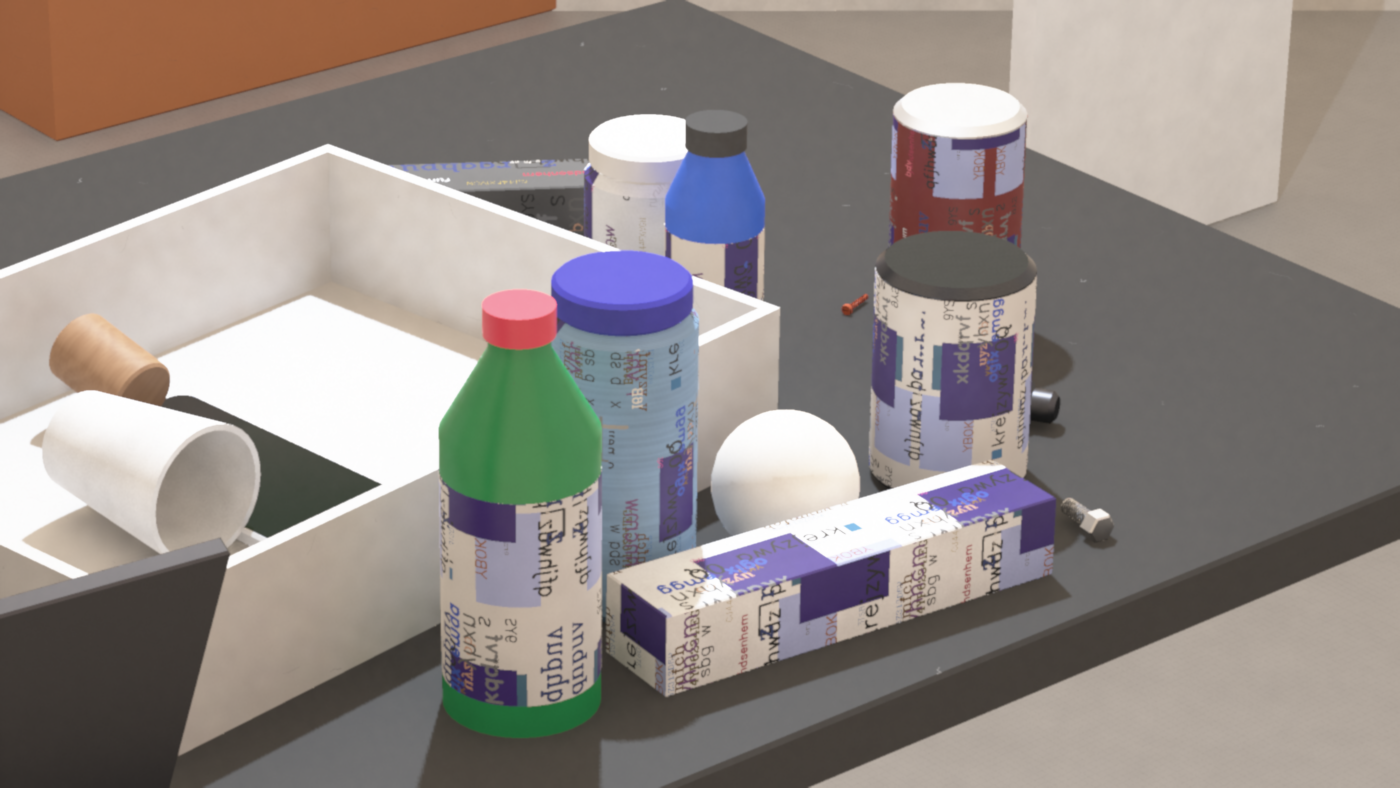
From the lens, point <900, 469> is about 1.91 meters away.
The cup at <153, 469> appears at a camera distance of 1.81 meters.
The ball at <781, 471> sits 1.83 meters from the camera.
